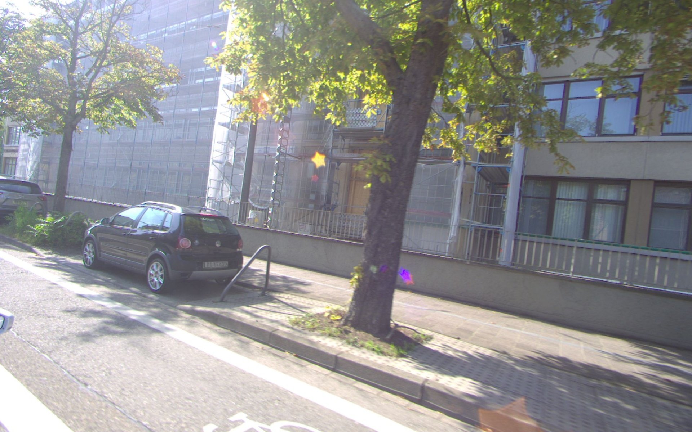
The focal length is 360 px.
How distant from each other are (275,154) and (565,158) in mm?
13098

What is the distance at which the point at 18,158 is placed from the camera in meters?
42.2

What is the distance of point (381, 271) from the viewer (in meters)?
4.64

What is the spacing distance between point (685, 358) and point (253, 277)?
8146mm

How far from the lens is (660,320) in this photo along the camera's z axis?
635cm

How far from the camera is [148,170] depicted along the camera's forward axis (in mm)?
28258

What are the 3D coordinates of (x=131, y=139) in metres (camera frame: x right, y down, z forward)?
(-18.08, -7.00, 29.80)

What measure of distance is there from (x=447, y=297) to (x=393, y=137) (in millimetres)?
4811

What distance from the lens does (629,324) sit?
6562 mm

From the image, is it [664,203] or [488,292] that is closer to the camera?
[488,292]

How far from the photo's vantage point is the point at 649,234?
13.7 meters

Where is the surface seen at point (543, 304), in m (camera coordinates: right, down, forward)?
(4.02, 1.56, 7.29)

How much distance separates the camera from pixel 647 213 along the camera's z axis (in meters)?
13.6

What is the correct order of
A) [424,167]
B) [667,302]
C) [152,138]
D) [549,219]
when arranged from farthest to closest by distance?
[152,138] → [549,219] → [424,167] → [667,302]

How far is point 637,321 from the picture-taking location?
651 cm

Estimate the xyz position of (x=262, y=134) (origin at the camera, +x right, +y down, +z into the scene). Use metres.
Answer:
(-4.71, -4.87, 19.66)

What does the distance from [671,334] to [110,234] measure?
416 inches

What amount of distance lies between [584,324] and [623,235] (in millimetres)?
9663

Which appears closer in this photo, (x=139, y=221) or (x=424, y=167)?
(x=139, y=221)

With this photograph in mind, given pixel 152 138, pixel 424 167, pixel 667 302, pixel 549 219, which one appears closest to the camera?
pixel 667 302

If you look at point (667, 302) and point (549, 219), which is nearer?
point (667, 302)

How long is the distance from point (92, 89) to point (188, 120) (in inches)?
693

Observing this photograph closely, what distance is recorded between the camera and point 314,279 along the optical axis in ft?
29.7
